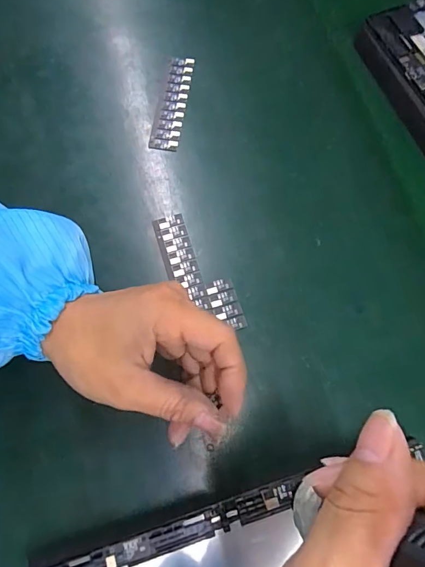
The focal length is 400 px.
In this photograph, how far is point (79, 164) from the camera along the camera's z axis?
1.026 ft

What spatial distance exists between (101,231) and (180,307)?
131 millimetres

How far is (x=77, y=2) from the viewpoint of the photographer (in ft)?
1.151

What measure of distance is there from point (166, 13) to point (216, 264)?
0.256 m

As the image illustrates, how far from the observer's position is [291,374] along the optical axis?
28.8cm

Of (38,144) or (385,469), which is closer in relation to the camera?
(385,469)

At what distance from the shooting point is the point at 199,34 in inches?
13.60

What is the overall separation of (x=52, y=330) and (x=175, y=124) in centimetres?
20.3

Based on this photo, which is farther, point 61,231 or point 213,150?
point 213,150

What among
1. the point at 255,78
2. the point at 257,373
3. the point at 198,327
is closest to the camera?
the point at 198,327

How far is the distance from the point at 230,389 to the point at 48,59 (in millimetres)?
323

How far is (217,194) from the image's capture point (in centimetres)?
31.4

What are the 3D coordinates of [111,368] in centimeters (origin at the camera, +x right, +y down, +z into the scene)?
(-5.3, 4.2, 20.8)

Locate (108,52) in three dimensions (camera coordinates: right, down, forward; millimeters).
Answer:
(-95, -212, 339)

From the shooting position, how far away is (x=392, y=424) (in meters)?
0.137

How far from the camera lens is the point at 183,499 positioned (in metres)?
0.270

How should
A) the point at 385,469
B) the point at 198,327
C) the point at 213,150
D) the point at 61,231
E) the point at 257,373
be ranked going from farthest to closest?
the point at 213,150 > the point at 257,373 > the point at 61,231 > the point at 198,327 > the point at 385,469

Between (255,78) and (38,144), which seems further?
(255,78)

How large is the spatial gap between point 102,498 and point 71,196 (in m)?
0.217

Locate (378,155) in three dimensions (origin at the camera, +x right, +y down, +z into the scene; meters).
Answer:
(0.139, -0.110, 0.337)

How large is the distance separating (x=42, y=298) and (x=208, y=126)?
0.207 meters

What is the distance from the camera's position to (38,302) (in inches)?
8.53

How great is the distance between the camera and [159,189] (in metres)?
0.312
